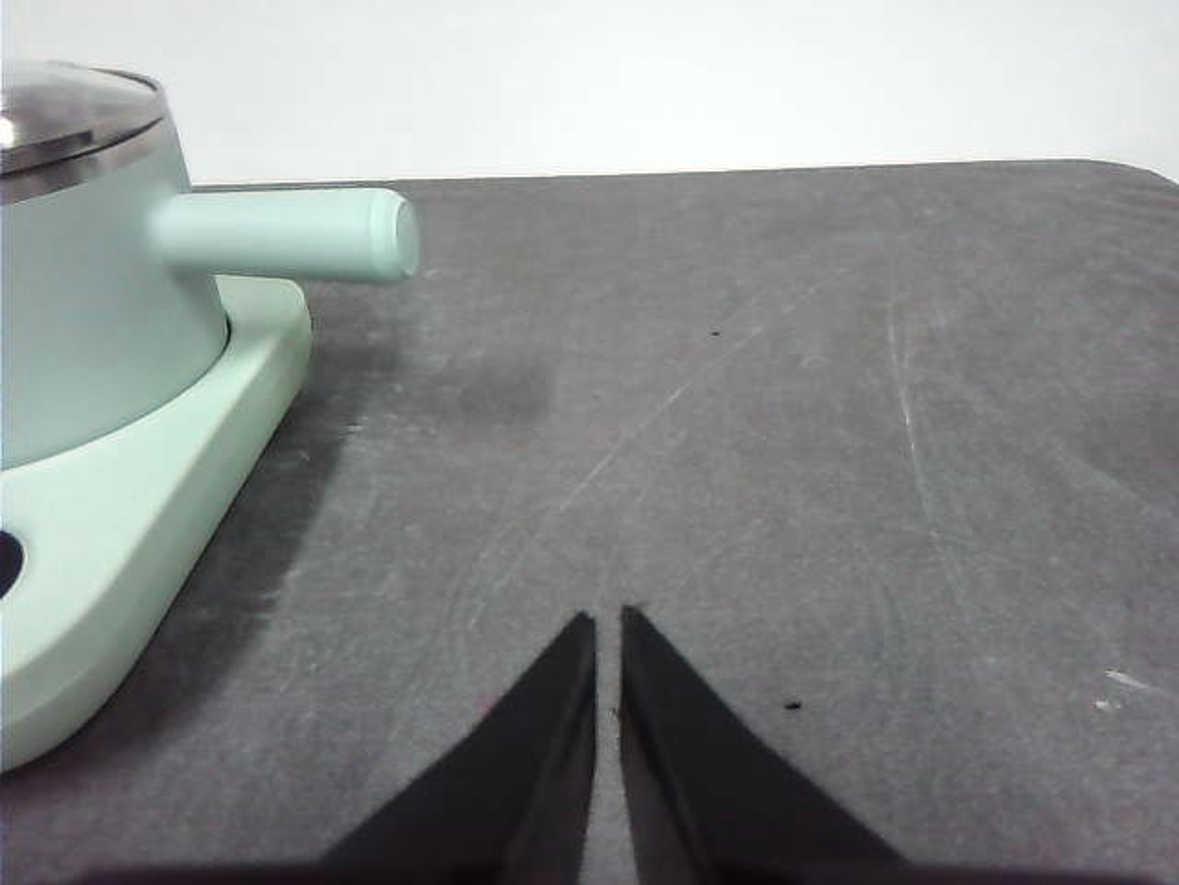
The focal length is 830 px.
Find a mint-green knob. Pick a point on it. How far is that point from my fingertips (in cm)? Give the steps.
Where the fingertips would meet: pixel (611, 639), depth ≈ 12.3 cm
Mint-green knob: pixel (354, 235), depth ≈ 26.2 cm
Ahead = object depth - fingertip depth = 26.2 - 12.3 = 13.9 cm
Right of the fingertips ≈ -8.0 cm
Down from the fingertips ≈ -9.4 cm
Distance = √(ahead² + right² + down²) = √(13.9² + (-8.0)² + (-9.4)²) = 18.6 cm
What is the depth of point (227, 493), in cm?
29.0
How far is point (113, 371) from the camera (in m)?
0.272
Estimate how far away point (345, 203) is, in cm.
26.6
